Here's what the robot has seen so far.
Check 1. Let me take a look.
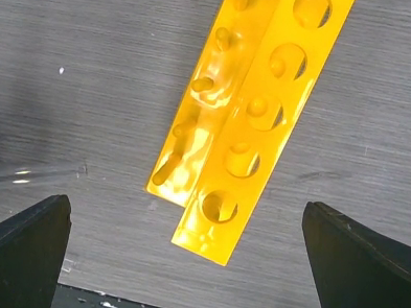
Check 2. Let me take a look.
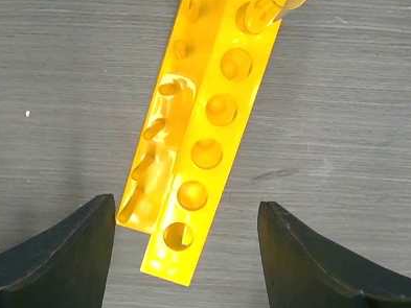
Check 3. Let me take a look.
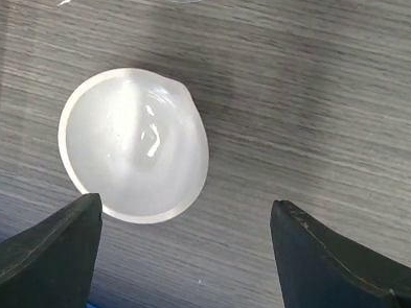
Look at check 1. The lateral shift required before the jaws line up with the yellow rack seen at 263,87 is 4.4 cm to the right.
